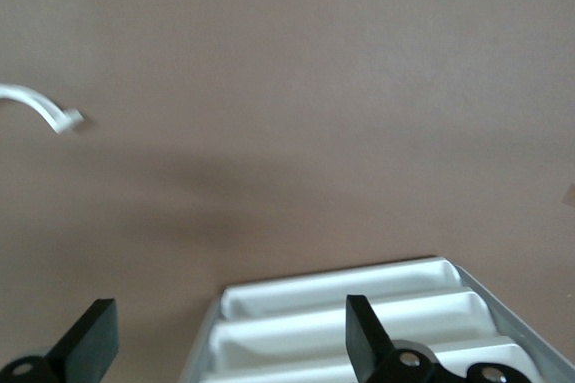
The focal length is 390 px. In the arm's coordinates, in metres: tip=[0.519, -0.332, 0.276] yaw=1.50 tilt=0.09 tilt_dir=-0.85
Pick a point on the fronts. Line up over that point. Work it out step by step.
Fronts: at (318, 330)
Going straight down, the gripper lands at: (265, 174)
Gap right in the picture ≈ 0.053 m
Gap up in the picture ≈ -0.137 m
Picture right, in the arm's axes = (cos(yaw), sin(yaw)) = (cos(1.50), sin(1.50)) = (0.071, 0.997)
Picture up, in the arm's axes = (-sin(yaw), cos(yaw)) = (-0.997, 0.071)
Move = gap right * picture right + gap up * picture up = 0.053 * (0.071, 0.997) + (-0.137) * (-0.997, 0.071) = (0.140, 0.043) m
Goal = tip + move = (0.519, -0.332) + (0.140, 0.043) = (0.659, -0.289) m
Distance to move = sqrt(0.140^2 + 0.043^2) = 0.146 m
Lined up to begin with (within 0.02 m)? 0.146 >= 0.02, so no
